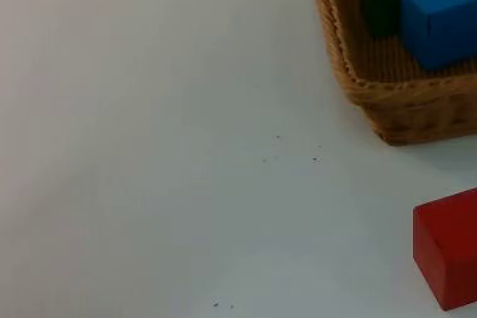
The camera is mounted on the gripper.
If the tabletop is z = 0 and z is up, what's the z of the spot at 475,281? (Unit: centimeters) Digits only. 2.3
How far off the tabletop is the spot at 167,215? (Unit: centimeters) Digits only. 0.0
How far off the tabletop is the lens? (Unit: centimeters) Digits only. 38.9
